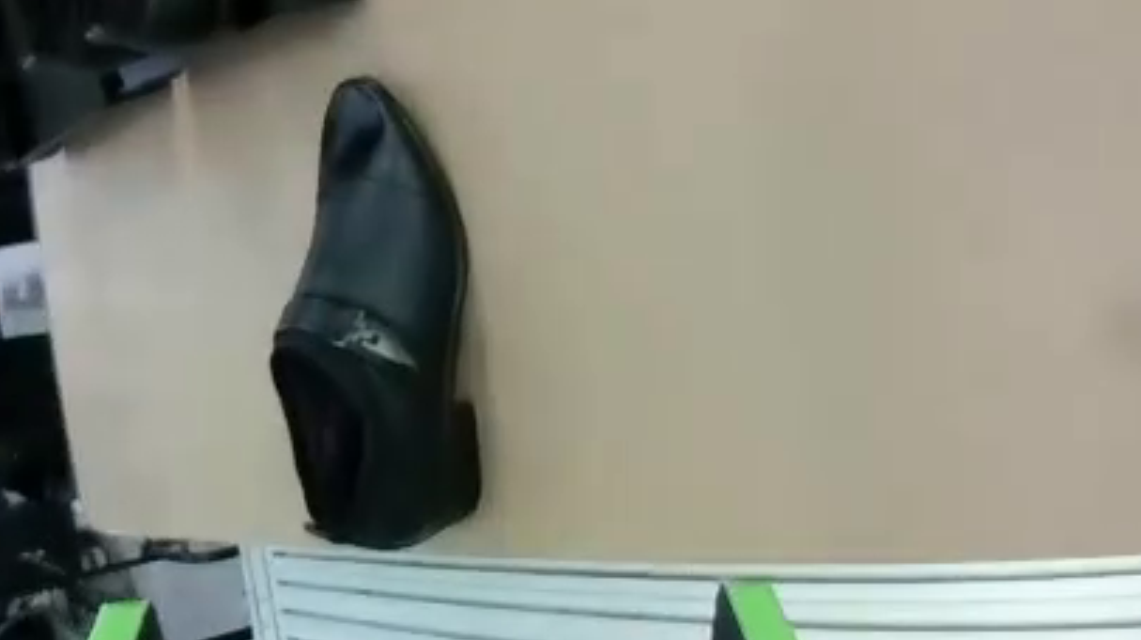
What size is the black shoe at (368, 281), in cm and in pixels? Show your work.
Physical size: about 26.9 cm
Edges: (357, 80), (383, 547)
Apparent size = sqrt((383 - 357)^2 + (547 - 80)^2) = 468 px
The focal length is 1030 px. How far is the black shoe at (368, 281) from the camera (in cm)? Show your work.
Depth = focal length * physical size / apparent size = 1030 * 26.9 / 468 = 59.2 cm
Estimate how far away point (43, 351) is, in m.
2.09
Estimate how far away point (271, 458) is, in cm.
75.1
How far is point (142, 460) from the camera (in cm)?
90.1
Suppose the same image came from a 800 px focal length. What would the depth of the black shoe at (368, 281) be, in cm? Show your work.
Depth = focal length * physical size / apparent size = 800 * 26.9 / 468 = 46.0 cm
